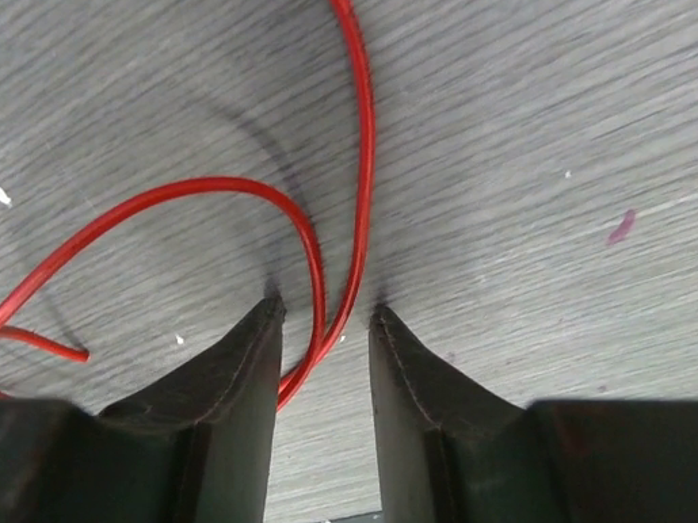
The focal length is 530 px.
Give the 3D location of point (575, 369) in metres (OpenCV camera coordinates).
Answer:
(0.069, 0.033, 0.163)

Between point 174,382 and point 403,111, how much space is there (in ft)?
0.226

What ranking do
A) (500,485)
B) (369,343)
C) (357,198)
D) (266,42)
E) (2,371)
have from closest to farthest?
(500,485)
(266,42)
(357,198)
(369,343)
(2,371)

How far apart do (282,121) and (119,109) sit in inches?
1.37

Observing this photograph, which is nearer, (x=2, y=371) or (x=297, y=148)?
(x=297, y=148)

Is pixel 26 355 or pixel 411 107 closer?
pixel 411 107

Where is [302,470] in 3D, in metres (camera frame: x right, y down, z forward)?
(-0.018, 0.083, 0.210)

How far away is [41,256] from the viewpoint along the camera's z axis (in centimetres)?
13.9

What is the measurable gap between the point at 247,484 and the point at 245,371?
1.9 cm

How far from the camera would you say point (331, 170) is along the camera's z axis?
0.119 meters

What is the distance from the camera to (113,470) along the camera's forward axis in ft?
0.136

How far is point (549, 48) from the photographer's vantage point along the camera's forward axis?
0.100 metres

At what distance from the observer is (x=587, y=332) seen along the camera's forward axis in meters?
0.152

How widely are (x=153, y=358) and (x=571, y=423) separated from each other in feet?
0.502

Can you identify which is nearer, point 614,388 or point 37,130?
point 37,130

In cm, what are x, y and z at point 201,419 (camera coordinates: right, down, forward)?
(-1.9, 2.1, 6.9)

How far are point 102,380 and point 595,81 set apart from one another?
166 mm

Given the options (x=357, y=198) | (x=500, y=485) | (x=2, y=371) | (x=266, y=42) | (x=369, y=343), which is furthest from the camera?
(x=2, y=371)

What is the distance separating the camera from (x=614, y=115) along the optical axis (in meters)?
0.109

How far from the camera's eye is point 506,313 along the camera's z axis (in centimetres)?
14.8

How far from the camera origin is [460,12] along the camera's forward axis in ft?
0.317

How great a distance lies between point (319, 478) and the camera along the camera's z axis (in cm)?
21.4

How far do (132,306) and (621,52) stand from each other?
13.5 centimetres
